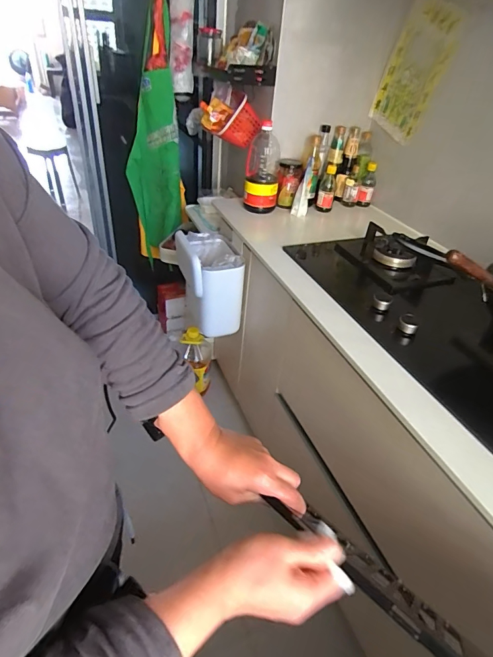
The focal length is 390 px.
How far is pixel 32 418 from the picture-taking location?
25.4 cm

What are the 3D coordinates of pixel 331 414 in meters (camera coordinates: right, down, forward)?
(0.224, 0.227, 1.027)

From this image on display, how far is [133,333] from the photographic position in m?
0.389

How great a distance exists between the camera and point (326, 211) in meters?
1.431

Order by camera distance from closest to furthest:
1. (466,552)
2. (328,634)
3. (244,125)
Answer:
1. (466,552)
2. (328,634)
3. (244,125)

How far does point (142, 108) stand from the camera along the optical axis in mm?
1549

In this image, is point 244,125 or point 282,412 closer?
point 282,412

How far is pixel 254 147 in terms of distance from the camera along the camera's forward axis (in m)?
1.308

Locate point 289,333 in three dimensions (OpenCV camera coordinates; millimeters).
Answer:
(128, 15, 1174)

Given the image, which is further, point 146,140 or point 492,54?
point 146,140

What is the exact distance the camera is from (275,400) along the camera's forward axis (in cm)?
124.2

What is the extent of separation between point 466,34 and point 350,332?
947 millimetres

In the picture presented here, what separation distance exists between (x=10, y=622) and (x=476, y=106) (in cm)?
144.8

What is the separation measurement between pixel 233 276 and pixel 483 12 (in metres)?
0.962

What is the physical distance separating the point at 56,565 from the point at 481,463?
0.607 m

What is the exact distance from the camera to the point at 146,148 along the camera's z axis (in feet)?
5.268

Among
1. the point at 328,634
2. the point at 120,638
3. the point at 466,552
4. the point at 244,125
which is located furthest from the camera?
the point at 244,125

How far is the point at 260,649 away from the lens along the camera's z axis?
3.427 feet

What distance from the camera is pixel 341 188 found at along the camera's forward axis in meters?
1.494

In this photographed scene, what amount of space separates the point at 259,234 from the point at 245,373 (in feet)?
1.715

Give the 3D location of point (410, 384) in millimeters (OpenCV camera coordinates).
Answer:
(306, 104, 730)

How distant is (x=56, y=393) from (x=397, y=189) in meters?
1.432

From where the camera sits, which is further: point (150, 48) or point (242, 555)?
point (150, 48)
